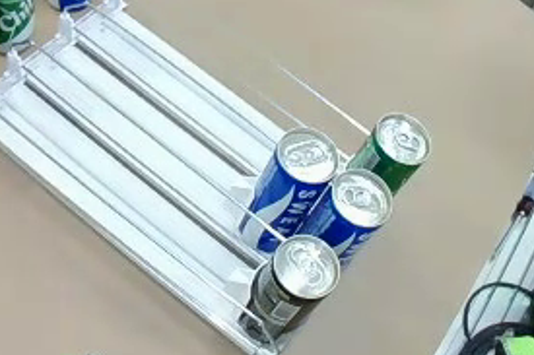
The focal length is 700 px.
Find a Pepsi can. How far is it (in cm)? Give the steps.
Position in the image: (300, 167)
Edge pixels: (260, 174), (312, 204)
Size in the image = sqrt((312 - 260)^2 + (204 - 174)^2) = 60 px
Physical size: about 4.9 cm
Depth = focal length * physical size / size in the image = 700 * 4.9 / 60 = 57.2 cm
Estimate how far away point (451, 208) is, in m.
0.740
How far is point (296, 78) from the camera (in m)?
0.780
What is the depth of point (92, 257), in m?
0.611
